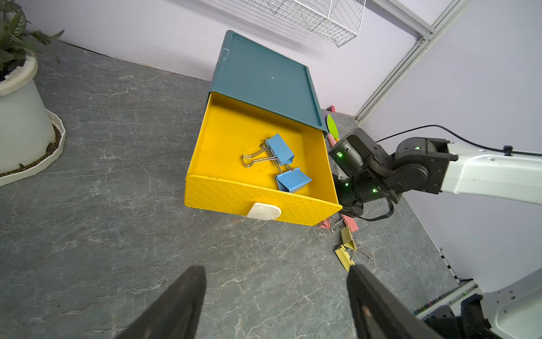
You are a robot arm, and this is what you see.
Operator: Now determine: the surface at (329,86) or the surface at (135,253), which is farther from the camera?
Robot: surface at (329,86)
Operator: Please tell me the depth of the surface at (153,50) as seen from the camera. In mm, please. No need to be exact.
Robot: 543
Operator: So how far away from us is the surface at (262,288) in this picture, in mm? No need to be exact.
Robot: 343
Operator: Distance of the surface at (330,277) from the lens, in mm? No need to be exact.
Robot: 408
